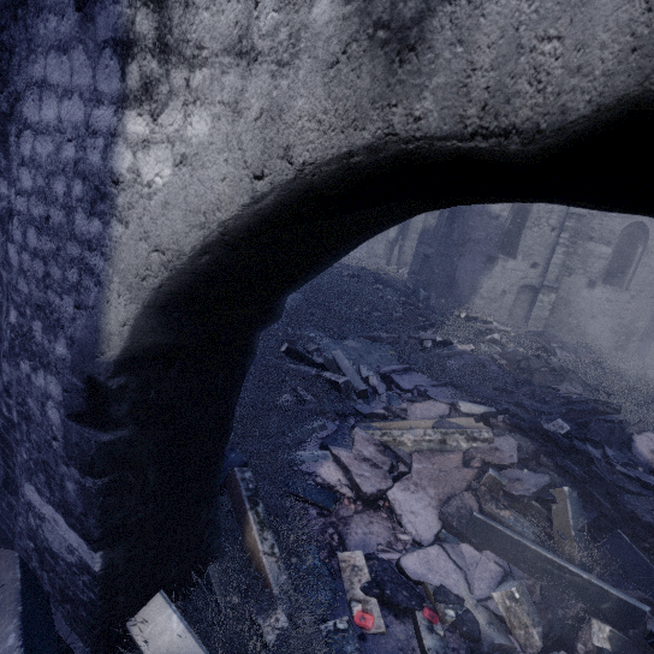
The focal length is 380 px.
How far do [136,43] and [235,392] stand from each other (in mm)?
1610

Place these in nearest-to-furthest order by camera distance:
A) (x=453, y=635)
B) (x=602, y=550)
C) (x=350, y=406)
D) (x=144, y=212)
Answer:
1. (x=144, y=212)
2. (x=453, y=635)
3. (x=602, y=550)
4. (x=350, y=406)

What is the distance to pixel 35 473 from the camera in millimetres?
2009

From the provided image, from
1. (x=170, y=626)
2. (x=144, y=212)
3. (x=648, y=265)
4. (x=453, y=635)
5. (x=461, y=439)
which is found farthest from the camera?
(x=648, y=265)

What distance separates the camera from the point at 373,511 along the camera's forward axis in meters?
3.87

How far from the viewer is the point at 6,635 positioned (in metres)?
1.78

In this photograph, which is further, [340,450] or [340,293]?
[340,293]

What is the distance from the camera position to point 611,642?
2.60 metres

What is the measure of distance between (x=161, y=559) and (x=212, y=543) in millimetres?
463

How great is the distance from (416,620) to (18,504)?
2743 millimetres

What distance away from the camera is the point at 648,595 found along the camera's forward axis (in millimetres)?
2952

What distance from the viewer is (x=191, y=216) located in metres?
1.15

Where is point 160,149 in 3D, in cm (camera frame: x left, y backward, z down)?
(50, -121, -53)

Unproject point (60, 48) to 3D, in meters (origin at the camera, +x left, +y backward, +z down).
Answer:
(0.91, -1.41, -0.95)

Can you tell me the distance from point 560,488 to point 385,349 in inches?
230

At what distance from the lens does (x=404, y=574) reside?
124 inches

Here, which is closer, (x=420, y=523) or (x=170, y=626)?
(x=170, y=626)

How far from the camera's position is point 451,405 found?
19.6 ft

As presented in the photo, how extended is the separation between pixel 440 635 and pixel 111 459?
262 centimetres

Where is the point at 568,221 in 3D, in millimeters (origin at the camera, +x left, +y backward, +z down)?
(-9549, -14931, -4117)

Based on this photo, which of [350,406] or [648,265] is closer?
[350,406]

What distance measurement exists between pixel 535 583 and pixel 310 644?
6.83ft

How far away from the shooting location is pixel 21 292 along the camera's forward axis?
1.80 meters
